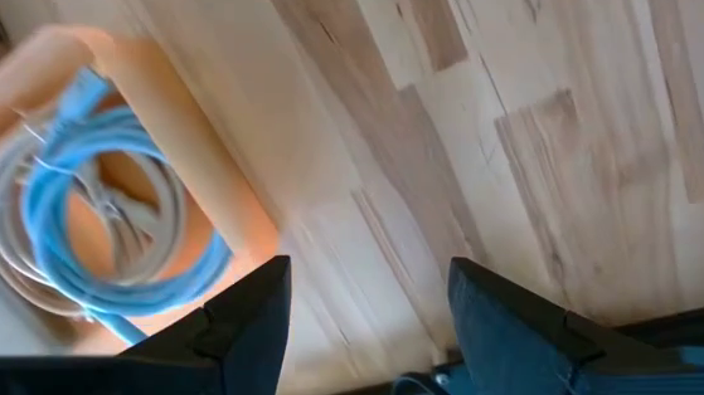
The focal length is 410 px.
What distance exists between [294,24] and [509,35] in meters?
0.123

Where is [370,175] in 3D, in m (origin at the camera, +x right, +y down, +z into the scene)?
(0.012, -0.015, 0.276)

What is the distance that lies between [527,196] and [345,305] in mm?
156

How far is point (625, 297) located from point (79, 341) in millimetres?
440

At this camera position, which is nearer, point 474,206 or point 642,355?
point 642,355

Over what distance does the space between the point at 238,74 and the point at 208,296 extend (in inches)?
6.10

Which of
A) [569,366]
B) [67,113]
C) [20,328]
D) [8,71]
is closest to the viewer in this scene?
[569,366]

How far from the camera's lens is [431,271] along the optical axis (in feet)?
0.980

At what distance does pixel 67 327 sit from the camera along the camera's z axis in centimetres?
35.4

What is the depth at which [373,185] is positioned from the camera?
278 millimetres

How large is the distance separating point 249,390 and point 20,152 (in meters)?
0.282

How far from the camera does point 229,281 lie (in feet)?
0.942

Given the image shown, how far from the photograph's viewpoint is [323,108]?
10.33 inches

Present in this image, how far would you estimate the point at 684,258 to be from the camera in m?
0.270

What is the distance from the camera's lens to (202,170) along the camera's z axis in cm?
24.0

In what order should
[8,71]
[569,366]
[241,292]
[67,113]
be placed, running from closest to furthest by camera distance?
[569,366] → [241,292] → [8,71] → [67,113]

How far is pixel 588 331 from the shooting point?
6.8 cm

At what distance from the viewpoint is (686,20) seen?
22.0 cm

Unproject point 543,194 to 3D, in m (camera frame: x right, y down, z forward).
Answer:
(0.123, -0.002, 0.266)

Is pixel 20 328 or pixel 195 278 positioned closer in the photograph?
pixel 195 278

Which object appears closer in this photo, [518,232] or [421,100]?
[421,100]

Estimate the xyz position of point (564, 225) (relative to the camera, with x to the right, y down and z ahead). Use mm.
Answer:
(140, 19, 272)

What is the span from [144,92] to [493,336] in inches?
8.39
